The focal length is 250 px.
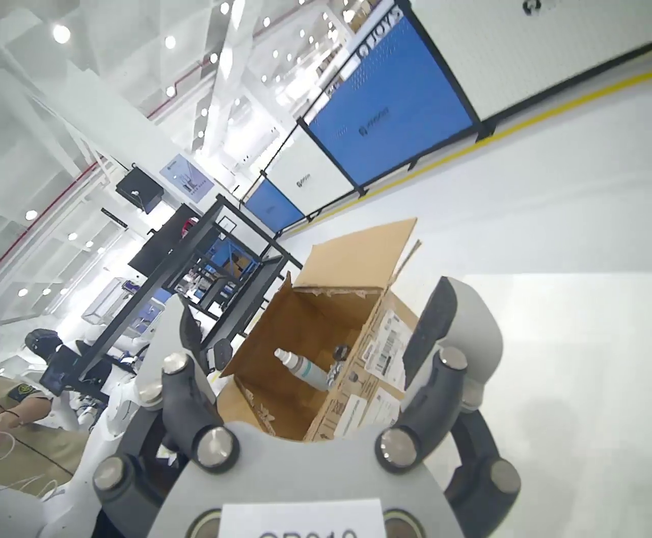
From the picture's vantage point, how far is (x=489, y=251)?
1206 millimetres

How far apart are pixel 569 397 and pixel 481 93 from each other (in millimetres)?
2237

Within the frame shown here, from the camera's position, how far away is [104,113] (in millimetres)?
2746

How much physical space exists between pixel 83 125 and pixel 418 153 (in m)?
3.770

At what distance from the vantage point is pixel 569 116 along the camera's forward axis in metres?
1.306

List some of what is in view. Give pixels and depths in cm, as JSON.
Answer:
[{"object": "bottle", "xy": [303, 367], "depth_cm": 40.5}]

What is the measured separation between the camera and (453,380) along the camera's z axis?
0.224 feet

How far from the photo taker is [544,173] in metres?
1.229

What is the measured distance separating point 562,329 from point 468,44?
210.4cm

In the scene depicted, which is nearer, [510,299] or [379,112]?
[510,299]

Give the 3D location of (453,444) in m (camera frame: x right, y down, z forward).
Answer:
(0.168, 0.216, 0.295)

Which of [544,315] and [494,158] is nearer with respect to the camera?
[544,315]

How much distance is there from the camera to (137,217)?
400.3cm

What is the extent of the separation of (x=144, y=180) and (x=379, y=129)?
2806mm

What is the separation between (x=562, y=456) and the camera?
21.3cm

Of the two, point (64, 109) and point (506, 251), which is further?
point (64, 109)

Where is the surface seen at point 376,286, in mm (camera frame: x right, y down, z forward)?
(80, 24, 336)

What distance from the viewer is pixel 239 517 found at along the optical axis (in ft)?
0.156
